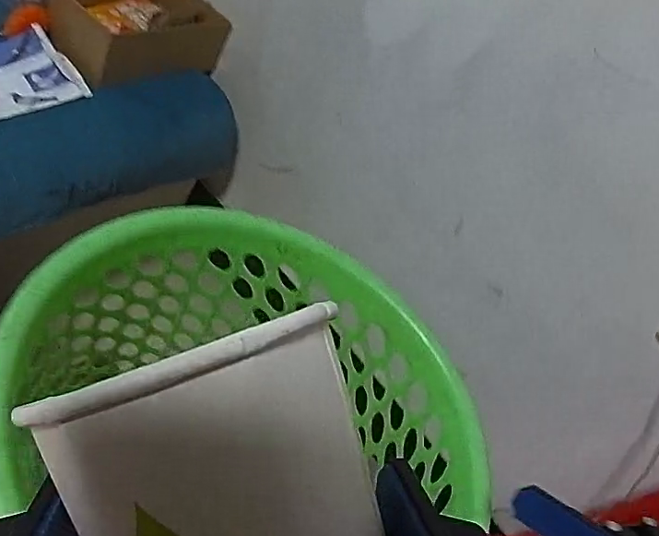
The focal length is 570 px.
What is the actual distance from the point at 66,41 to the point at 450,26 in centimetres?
60.2

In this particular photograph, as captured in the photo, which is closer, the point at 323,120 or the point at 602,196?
the point at 602,196

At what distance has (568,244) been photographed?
73.7 centimetres

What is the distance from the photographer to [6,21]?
81.7 cm

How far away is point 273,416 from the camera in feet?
0.27

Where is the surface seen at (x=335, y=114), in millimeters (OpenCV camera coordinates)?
(14, -247, 897)

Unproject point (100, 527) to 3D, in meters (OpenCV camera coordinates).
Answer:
(-0.034, 0.039, 0.074)

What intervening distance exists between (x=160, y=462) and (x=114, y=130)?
80.8cm

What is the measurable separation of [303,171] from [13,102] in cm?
49.1

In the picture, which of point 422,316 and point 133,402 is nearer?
point 133,402

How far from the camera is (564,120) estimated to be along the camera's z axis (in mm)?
687

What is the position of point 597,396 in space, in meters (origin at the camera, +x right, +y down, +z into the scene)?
(0.409, 0.178, 0.770)

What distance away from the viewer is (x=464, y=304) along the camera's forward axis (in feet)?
2.85

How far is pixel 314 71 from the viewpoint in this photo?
34.96 inches

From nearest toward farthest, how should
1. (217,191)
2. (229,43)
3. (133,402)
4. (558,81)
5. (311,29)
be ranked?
(133,402)
(558,81)
(311,29)
(229,43)
(217,191)

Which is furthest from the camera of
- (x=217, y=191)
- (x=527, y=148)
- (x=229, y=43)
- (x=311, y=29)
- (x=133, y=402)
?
(x=217, y=191)

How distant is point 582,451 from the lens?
2.646ft

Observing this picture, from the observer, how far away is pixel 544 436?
845 mm

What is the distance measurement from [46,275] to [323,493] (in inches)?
8.14

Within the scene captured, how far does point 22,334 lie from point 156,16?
34.71 inches

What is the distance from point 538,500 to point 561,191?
579 millimetres

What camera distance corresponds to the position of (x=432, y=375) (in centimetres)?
34.2

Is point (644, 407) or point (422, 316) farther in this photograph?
point (422, 316)
